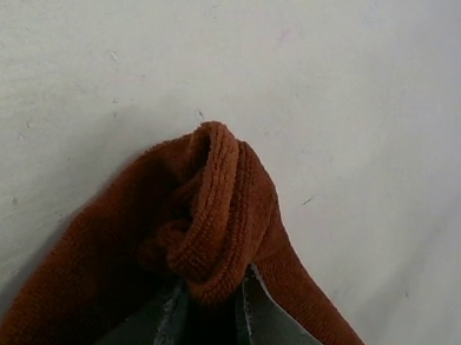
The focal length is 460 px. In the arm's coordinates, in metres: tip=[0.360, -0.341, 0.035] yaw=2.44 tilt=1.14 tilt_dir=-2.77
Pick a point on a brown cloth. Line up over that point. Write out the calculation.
Brown cloth: pixel (191, 212)
Going straight down, the gripper lands at: (167, 263)
Gap right in the image ≈ -0.018 m, after correcting for the viewing angle (in raw pixels, the point is right of the landing spot)
Gap up in the image ≈ 0.017 m
Image right, in the arm's axes = (cos(yaw), sin(yaw)) = (cos(2.44), sin(2.44)) = (-0.764, 0.645)
Image up, in the arm's axes = (-sin(yaw), cos(yaw)) = (-0.645, -0.764)
Move = gap right × image right + gap up × image up = -0.018 × (-0.764, 0.645) + 0.017 × (-0.645, -0.764) = (0.003, -0.025) m
New position = tip + move = (0.360, -0.341) + (0.003, -0.025) = (0.363, -0.366) m
Distance to move = √(0.003² + (-0.025)²) = 0.025 m
Already lined up (within 0.02 m)? 0.025 ≥ 0.02, so no
